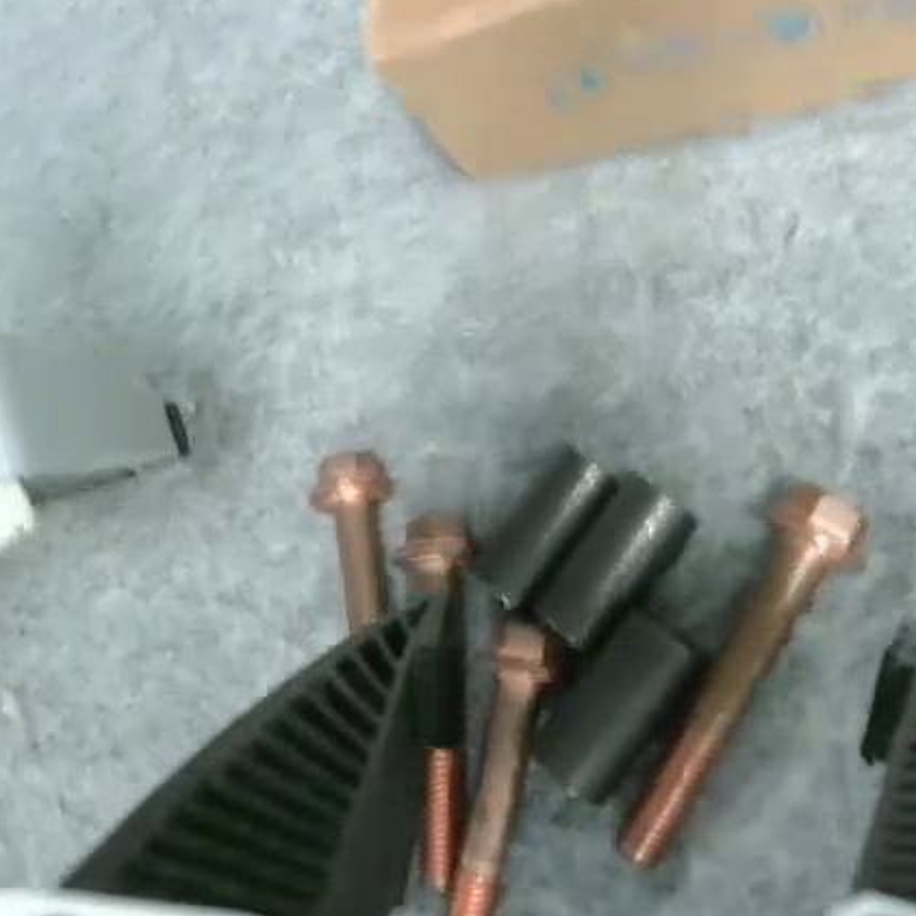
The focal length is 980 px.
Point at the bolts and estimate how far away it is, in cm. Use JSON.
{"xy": [741, 641], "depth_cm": 17.5}
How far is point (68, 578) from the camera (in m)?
0.28
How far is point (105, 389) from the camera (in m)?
0.18
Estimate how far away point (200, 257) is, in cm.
31.0
